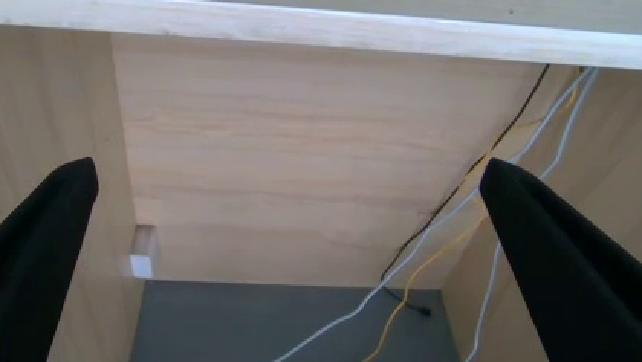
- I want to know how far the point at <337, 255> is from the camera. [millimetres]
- 1191 millimetres, roughly.
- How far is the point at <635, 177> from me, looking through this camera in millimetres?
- Estimated at 785 millimetres.
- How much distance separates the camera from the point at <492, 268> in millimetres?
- I'd say 1101 millimetres.
